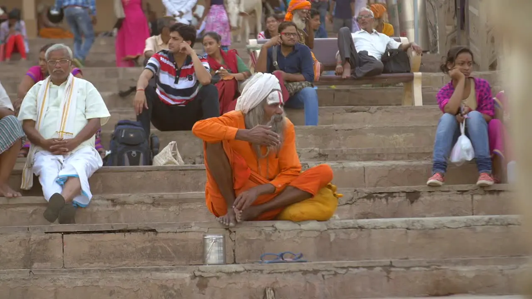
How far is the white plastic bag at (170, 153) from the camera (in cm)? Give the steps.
Edges: (152, 163), (184, 163)
Real size ≈ 25.8 cm
Apparent size = 184 - 152 = 32 px
Focal length ≈ 1720 px
Distance from the camera = focal length · real size / apparent size = 1720 · 25.8 / 32 = 1386.8 cm
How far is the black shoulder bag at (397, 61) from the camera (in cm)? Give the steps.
Edges: (381, 61), (409, 61)
Real size ≈ 32.8 cm
Apparent size = 409 - 381 = 28 px
Distance from the camera = focal length · real size / apparent size = 1720 · 32.8 / 28 = 2014.9 cm
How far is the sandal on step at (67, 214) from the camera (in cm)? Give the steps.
Edges: (67, 203), (67, 224)
Real size ≈ 13.8 cm
Apparent size = 224 - 203 = 21 px
Distance from the camera = focal length · real size / apparent size = 1720 · 13.8 / 21 = 1130.3 cm
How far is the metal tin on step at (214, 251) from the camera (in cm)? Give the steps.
Edges: (214, 234), (214, 264)
Real size ≈ 18.4 cm
Apparent size = 264 - 234 = 30 px
Distance from the camera = focal length · real size / apparent size = 1720 · 18.4 / 30 = 1054.9 cm
